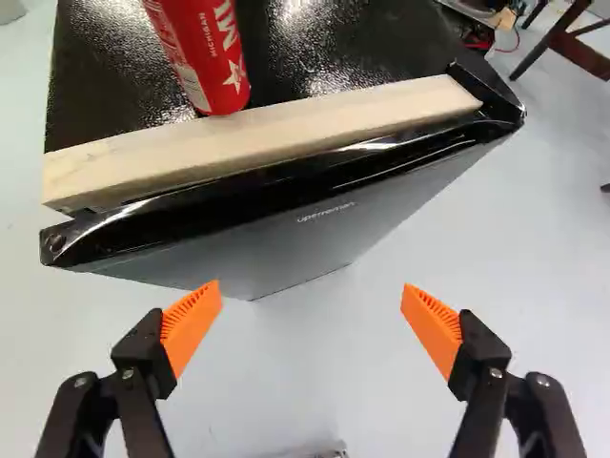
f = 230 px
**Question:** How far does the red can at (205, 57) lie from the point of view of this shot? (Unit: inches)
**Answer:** Around 6.6 in

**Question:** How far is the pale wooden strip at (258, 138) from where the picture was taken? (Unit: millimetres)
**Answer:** Around 213 mm

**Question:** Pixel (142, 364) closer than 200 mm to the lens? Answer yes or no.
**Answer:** Yes

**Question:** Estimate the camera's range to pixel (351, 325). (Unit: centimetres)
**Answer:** Around 92.3 cm

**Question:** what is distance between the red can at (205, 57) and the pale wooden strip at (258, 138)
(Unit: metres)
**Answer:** Around 0.068 m

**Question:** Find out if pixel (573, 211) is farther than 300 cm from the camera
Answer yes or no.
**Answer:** No

